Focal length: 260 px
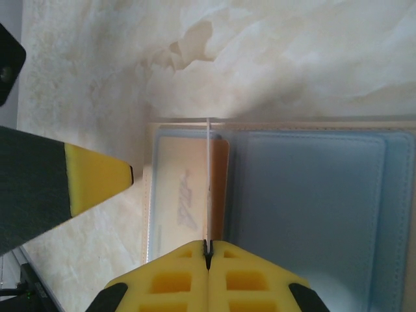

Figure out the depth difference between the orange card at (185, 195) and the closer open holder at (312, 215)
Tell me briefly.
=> Approximately 4.3 cm.
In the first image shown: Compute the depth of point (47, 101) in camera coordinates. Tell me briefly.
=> 37.5 cm from the camera.
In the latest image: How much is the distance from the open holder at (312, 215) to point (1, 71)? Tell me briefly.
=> That's roughly 18.8 cm.
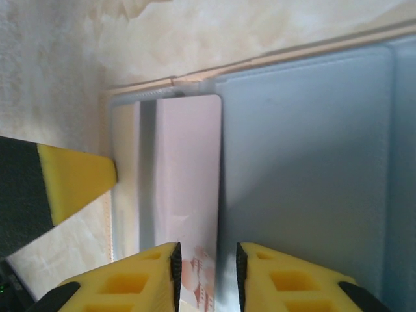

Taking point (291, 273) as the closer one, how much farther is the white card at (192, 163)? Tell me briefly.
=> Looks like 4.1 cm.
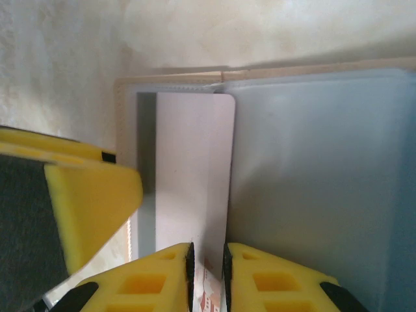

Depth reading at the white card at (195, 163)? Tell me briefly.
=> Looks like 9.9 cm.
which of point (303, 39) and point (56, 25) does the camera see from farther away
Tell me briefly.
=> I think point (56, 25).
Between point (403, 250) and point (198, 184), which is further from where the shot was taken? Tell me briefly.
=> I'd go with point (198, 184).
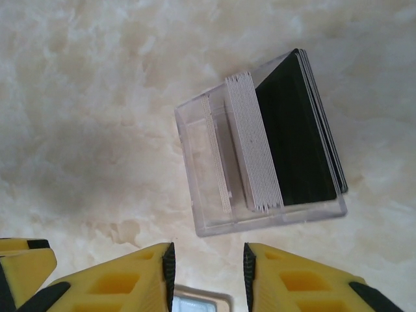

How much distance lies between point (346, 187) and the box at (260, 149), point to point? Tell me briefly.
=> approx 5.0 cm
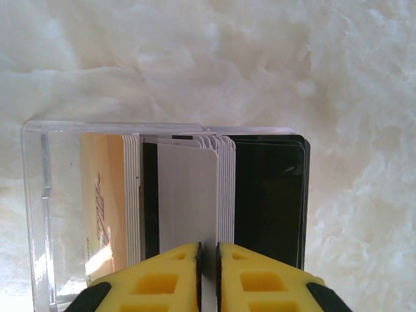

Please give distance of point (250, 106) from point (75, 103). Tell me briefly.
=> 10.7 cm
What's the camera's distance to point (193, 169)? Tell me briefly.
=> It's 8.0 cm away.
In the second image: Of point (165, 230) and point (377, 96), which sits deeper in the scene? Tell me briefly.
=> Probably point (165, 230).
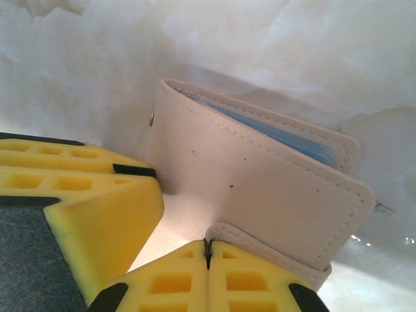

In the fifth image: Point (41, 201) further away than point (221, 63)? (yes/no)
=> no
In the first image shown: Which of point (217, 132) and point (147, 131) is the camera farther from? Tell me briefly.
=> Farther: point (147, 131)
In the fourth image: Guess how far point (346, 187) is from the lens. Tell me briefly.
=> It's roughly 13.3 cm from the lens.
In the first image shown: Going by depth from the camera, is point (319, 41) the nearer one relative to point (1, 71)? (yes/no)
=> yes
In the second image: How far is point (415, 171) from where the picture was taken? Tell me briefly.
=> Its depth is about 6.3 cm.
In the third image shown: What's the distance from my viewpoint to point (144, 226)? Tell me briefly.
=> Roughly 12.3 cm.
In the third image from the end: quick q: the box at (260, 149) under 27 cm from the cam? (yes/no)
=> yes
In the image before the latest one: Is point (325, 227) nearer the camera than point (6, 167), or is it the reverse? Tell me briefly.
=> Looks like point (6, 167).
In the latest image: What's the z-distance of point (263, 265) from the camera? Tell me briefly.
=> It's 7.2 cm away.
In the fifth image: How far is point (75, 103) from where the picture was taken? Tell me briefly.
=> Roughly 13.6 cm.
